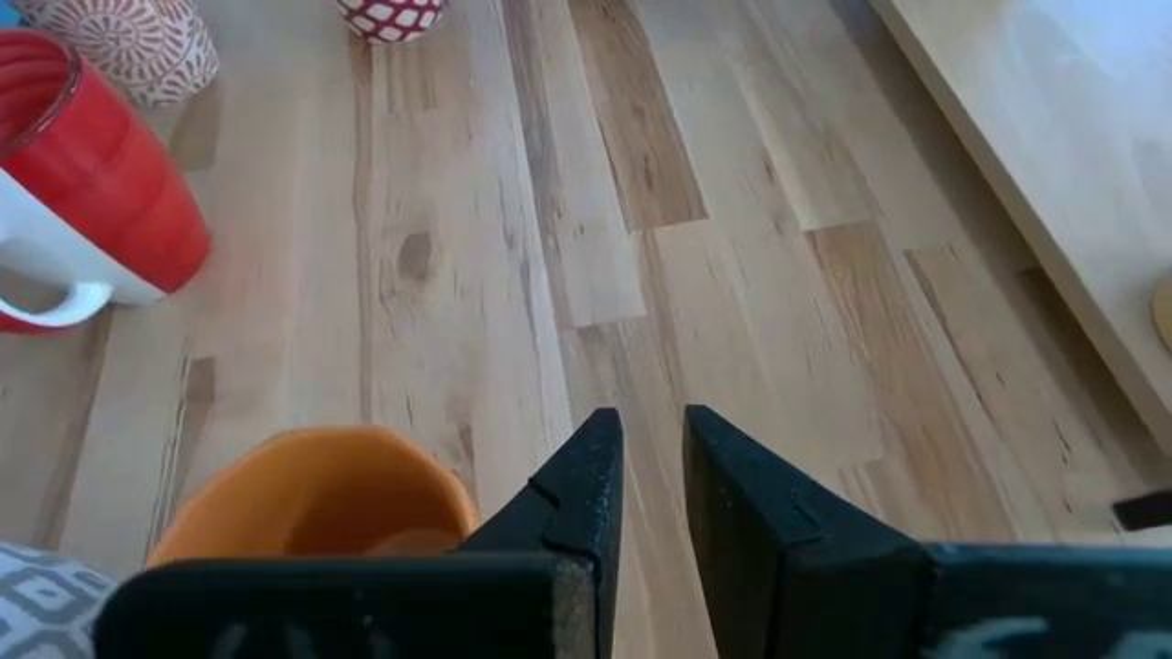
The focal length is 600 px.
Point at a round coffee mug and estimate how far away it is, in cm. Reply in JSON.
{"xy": [336, 493], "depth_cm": 19.2}
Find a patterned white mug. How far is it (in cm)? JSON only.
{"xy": [140, 37], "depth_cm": 33.0}
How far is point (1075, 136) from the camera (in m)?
0.264
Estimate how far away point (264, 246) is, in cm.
31.6
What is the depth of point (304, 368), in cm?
28.1
